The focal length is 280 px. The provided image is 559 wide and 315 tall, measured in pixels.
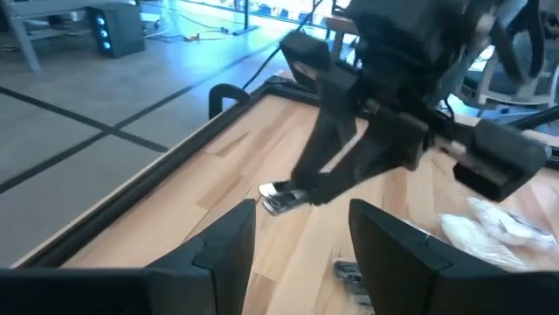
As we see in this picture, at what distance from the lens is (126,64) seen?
119.99 inches

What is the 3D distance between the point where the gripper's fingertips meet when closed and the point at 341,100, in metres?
0.100

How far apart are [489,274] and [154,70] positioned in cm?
337.1

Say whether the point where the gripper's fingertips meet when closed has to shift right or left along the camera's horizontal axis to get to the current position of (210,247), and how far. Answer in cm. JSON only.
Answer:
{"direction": "left", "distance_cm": 2.7}

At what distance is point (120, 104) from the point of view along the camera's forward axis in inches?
92.25

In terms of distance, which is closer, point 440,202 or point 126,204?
point 126,204

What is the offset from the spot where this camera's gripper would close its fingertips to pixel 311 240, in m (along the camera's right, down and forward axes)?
(0.030, 0.087, 0.264)

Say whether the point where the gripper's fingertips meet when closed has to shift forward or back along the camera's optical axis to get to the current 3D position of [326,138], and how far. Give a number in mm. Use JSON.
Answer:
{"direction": "forward", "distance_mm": 80}

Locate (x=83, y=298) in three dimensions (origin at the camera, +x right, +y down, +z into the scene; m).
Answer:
(-0.024, 0.017, 0.034)

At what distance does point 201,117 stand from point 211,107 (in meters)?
1.708

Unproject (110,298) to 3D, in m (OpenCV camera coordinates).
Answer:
(-0.021, 0.017, 0.034)

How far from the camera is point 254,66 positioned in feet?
10.965

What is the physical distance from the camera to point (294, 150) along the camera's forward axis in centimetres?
53.9

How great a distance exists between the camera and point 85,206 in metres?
1.448

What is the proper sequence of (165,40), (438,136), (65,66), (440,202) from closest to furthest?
(438,136) → (440,202) → (65,66) → (165,40)

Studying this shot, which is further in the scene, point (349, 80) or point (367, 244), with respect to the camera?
point (349, 80)

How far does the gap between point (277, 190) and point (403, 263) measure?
121mm

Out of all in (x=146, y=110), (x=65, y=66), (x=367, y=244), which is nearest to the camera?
(x=367, y=244)

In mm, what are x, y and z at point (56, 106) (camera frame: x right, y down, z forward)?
(-1779, -425, 2213)

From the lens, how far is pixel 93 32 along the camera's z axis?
307.6cm

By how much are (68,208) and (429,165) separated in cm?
165.0

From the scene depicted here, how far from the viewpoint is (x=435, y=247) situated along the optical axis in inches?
2.68

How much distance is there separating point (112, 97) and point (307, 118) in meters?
2.382

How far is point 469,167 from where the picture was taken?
0.566 feet

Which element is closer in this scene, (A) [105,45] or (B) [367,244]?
(B) [367,244]

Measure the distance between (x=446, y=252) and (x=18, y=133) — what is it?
2581 mm

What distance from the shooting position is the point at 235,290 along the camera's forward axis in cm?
7.4
